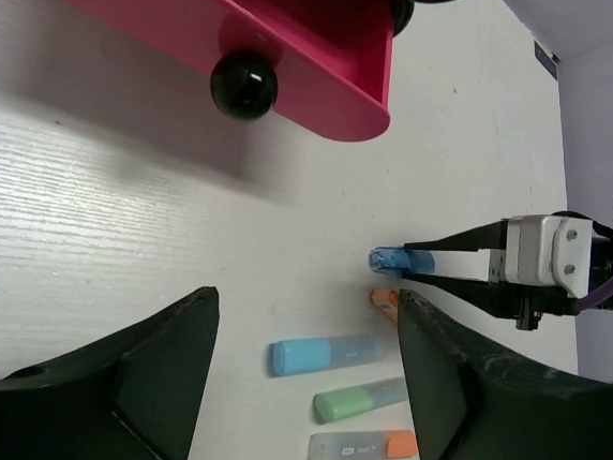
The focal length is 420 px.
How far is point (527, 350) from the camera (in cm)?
58.9
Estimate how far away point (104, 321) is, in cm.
22.8
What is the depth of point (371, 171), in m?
0.392
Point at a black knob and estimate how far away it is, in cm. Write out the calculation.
Position in the image: (244, 86)
Edge pixels: (243, 50), (243, 119)
Size in the image = 119 - 50 = 69 px
Real size ≈ 2.9 cm
Depth = focal length × real size / size in the image = 420 × 2.9 / 69 = 17.7 cm
